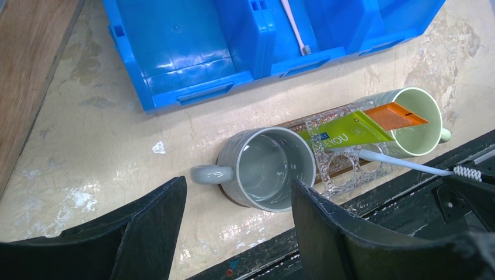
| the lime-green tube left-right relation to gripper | Right. |
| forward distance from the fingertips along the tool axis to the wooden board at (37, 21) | 23 centimeters. |
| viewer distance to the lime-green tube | 25 centimeters. |
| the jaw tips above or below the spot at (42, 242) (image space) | Above. |
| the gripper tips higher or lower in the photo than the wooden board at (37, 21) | Lower. |
